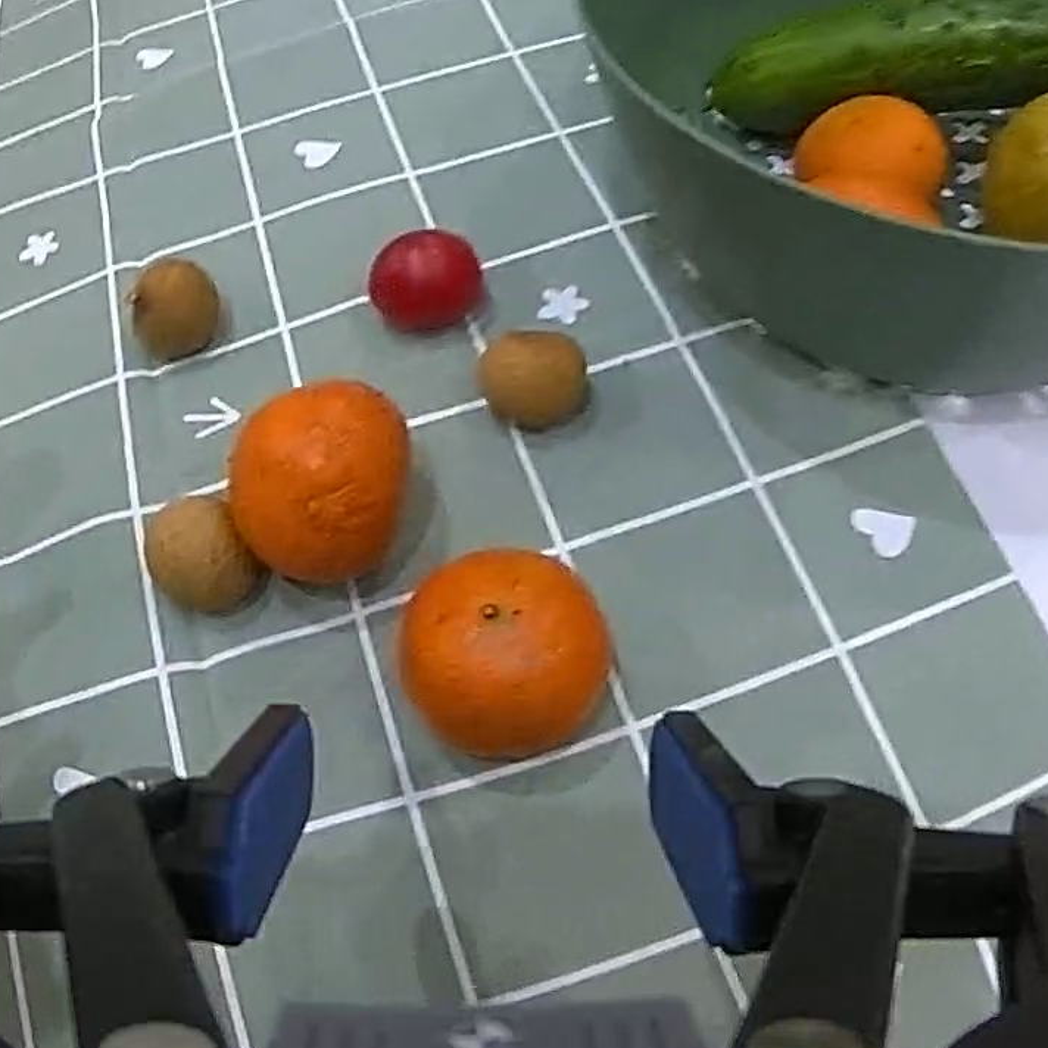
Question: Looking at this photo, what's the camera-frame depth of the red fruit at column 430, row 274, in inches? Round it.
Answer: 11

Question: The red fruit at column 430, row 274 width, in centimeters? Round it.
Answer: 3

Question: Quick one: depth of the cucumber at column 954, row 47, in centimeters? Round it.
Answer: 27

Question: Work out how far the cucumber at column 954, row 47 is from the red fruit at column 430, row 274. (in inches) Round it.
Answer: 6

